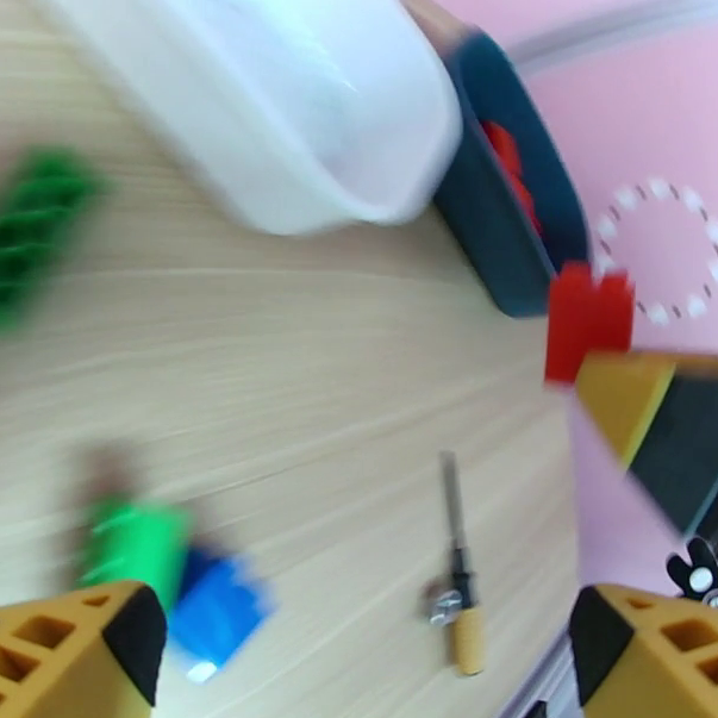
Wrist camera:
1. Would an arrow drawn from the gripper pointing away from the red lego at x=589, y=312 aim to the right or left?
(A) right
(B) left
(B) left
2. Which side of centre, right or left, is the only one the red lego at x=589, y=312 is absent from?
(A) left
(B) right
(A) left
